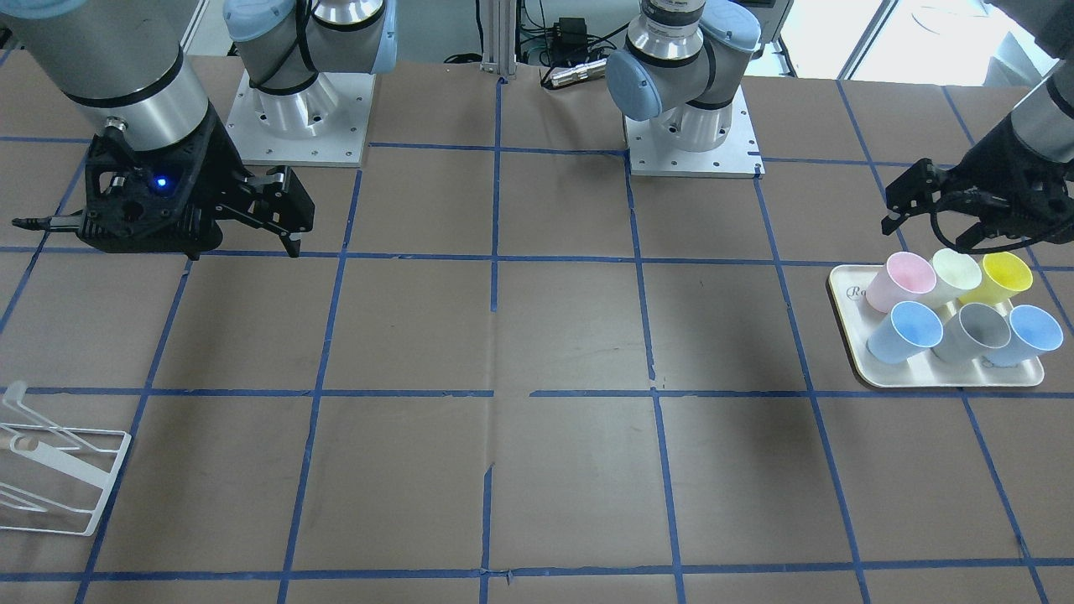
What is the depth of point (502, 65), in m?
1.17
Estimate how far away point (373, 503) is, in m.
0.77
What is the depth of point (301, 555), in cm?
73.5
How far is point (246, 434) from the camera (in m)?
0.81
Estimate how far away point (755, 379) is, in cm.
87.9
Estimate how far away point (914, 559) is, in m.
0.77
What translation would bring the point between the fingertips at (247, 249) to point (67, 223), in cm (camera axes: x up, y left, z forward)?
0.0, 2.9, -17.7
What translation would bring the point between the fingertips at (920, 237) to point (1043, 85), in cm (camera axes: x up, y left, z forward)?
11.0, 1.1, -18.0
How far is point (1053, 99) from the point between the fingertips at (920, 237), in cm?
21.6
